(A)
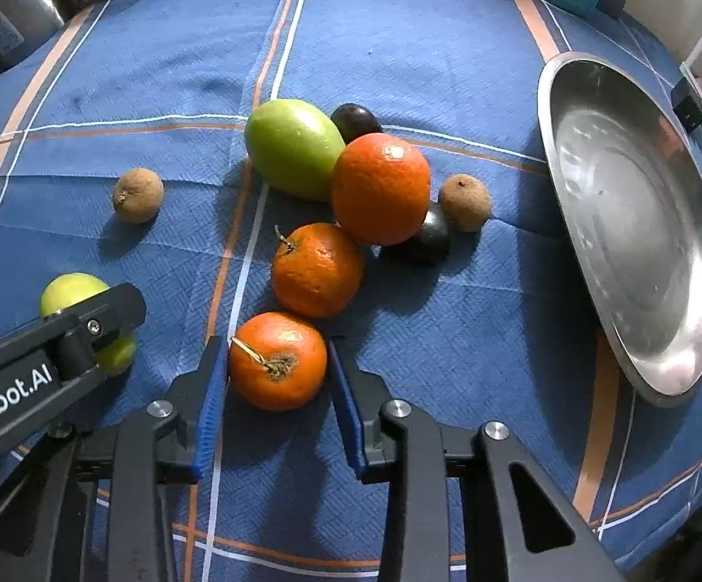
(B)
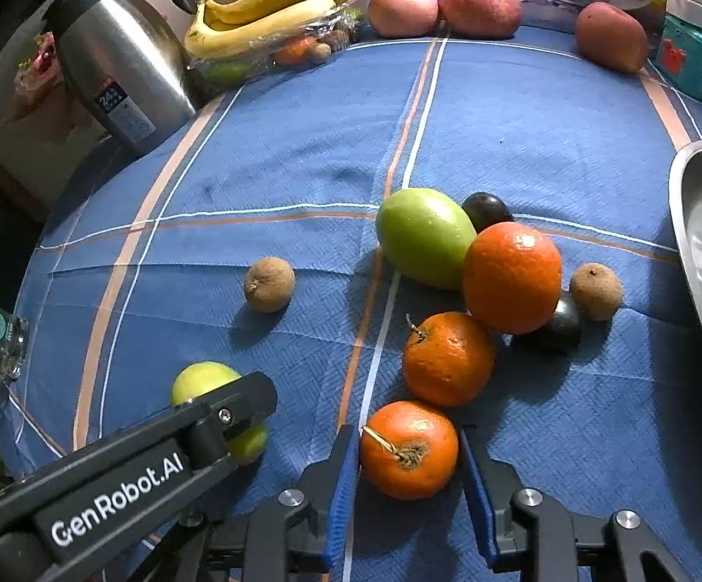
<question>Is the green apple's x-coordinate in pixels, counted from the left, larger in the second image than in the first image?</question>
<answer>yes</answer>
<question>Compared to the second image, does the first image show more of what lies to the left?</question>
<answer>no</answer>
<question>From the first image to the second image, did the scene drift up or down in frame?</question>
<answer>down</answer>
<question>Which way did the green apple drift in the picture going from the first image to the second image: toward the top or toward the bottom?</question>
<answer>toward the bottom</answer>
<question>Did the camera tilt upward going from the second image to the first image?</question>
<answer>no</answer>
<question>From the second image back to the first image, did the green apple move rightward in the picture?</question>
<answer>no</answer>
